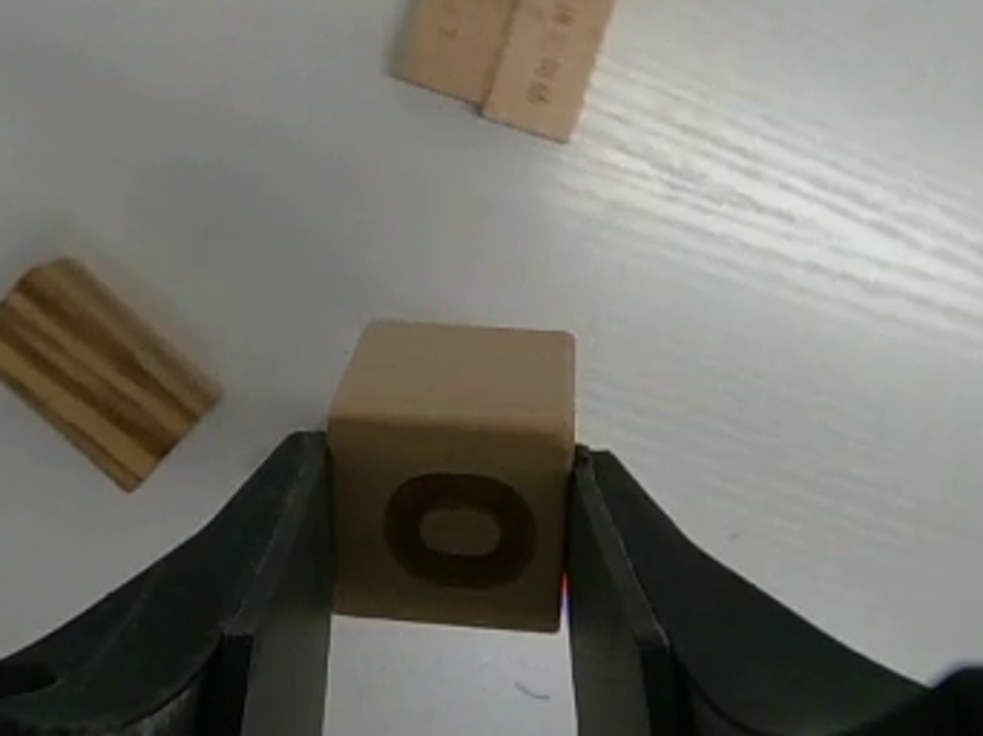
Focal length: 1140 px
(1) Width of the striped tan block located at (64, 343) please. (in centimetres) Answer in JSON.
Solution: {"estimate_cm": 3.8}
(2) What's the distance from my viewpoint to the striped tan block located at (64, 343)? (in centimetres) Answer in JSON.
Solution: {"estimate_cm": 29.8}
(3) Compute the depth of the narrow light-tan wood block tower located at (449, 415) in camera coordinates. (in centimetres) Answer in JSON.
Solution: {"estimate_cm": 13.1}
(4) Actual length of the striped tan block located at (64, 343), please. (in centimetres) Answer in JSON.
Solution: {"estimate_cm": 5.9}
